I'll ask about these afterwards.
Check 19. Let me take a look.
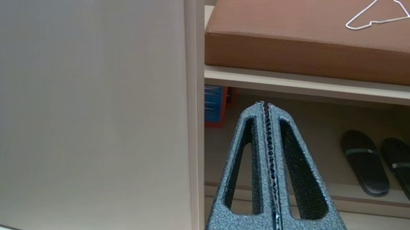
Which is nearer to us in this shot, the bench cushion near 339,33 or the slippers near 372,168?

Weighing the bench cushion near 339,33 against the slippers near 372,168 for camera distance, the nearer is the bench cushion.

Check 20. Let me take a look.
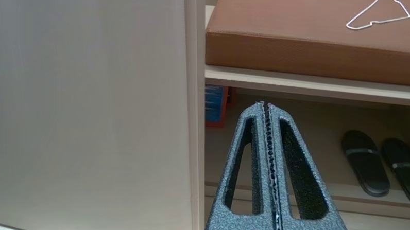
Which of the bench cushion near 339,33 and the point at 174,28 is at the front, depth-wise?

Of the bench cushion near 339,33 and the point at 174,28, the camera is closer to the point at 174,28.

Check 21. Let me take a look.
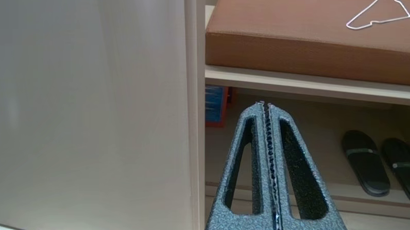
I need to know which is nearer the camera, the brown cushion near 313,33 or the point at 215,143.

Comparing the brown cushion near 313,33 and the point at 215,143, the smaller distance from the camera belongs to the brown cushion near 313,33.

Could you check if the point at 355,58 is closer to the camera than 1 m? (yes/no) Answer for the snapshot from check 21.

yes

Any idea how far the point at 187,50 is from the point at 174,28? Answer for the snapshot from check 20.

The estimated distance from the point at 174,28 to the point at 187,50 is 0.033 m.

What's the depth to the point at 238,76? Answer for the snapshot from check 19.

The distance between the lens and the point at 238,76 is 0.769 m.

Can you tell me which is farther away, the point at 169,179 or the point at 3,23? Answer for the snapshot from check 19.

Between the point at 169,179 and the point at 3,23, the one lying at greater depth is the point at 169,179.

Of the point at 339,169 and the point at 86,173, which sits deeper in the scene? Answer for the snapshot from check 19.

Depth comparison of the point at 339,169 and the point at 86,173: the farther is the point at 339,169.

